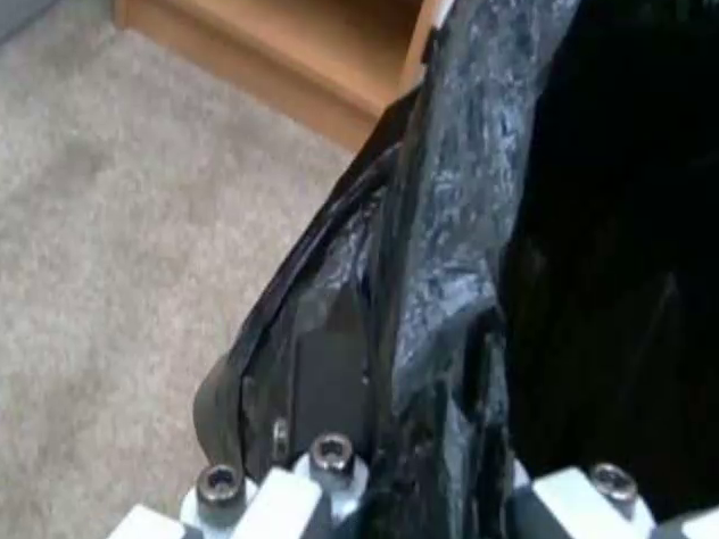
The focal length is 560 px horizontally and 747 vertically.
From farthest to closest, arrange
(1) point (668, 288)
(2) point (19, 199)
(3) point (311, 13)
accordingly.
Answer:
1. (3) point (311, 13)
2. (2) point (19, 199)
3. (1) point (668, 288)

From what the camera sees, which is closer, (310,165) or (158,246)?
(158,246)

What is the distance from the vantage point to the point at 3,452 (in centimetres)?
37.2

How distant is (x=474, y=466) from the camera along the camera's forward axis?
0.282 feet

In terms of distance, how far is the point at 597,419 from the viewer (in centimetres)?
22.5

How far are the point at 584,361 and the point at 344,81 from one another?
52.5 centimetres

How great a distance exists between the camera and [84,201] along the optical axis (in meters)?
0.533

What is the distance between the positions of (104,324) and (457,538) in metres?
0.443

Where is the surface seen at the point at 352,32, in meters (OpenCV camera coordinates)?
(-0.012, -0.242, 0.779)

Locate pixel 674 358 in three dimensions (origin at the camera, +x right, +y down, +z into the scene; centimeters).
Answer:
(12.1, 2.6, 22.1)

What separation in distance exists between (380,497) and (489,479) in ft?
0.062

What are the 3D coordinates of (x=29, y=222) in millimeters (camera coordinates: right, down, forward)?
(-306, -33, 495)

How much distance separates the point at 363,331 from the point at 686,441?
0.553ft

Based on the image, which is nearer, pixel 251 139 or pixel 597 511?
pixel 597 511

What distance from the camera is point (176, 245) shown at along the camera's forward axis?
54.0 cm

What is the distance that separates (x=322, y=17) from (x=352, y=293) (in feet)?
2.295

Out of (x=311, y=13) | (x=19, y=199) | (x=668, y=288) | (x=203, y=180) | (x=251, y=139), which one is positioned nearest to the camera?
(x=668, y=288)

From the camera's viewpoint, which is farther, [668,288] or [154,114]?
[154,114]

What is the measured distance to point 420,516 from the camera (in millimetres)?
87

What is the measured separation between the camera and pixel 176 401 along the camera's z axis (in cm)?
44.2

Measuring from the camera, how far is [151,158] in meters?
0.600

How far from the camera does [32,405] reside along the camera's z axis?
399 mm

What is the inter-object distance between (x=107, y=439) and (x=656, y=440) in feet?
1.181
